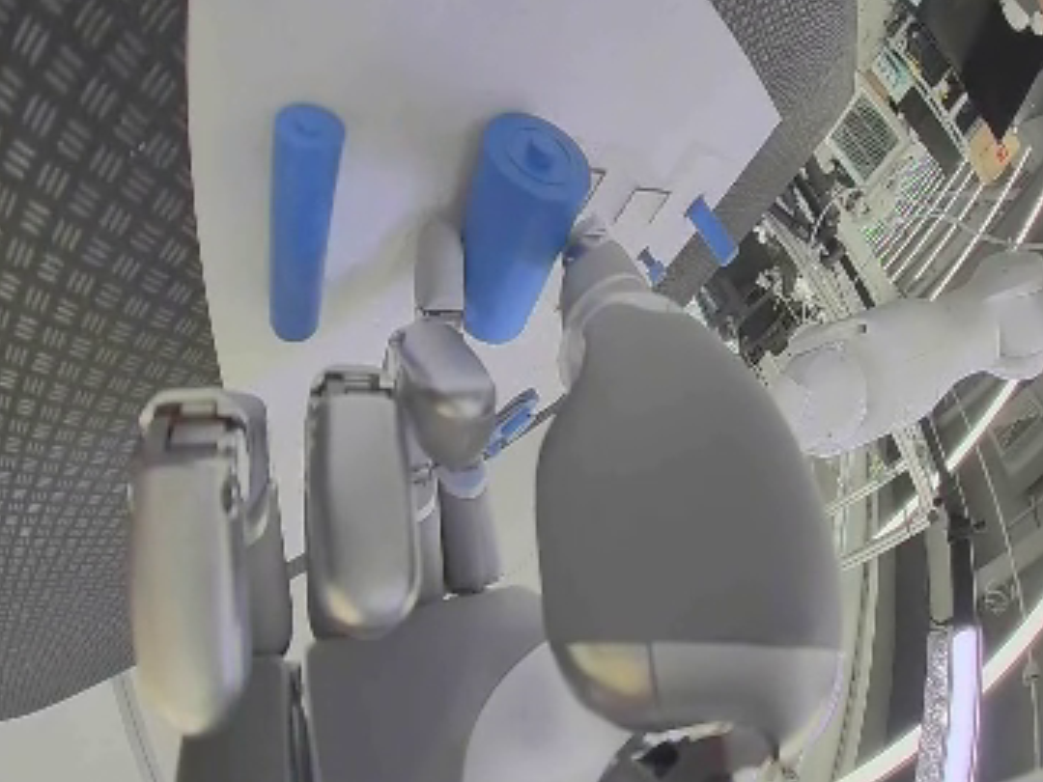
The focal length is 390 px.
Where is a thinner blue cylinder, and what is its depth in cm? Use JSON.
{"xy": [302, 221], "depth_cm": 7.6}
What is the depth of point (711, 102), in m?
0.180
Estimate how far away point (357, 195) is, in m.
0.099
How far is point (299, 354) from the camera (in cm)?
13.0
